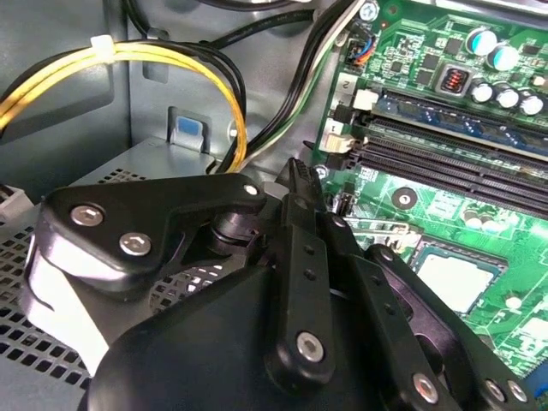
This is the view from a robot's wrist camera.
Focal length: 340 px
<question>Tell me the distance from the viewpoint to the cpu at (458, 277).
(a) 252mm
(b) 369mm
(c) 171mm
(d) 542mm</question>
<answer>(c) 171mm</answer>
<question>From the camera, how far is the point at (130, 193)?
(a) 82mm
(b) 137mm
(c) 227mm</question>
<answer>(a) 82mm</answer>
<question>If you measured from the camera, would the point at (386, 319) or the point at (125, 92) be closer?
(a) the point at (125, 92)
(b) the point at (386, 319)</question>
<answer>(b) the point at (386, 319)</answer>
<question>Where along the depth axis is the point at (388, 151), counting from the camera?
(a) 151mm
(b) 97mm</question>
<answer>(a) 151mm</answer>
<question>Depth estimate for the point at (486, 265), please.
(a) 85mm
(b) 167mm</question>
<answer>(b) 167mm</answer>
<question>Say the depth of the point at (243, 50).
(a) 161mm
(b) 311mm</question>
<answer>(a) 161mm</answer>
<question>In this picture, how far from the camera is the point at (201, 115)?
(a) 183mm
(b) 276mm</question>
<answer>(a) 183mm</answer>
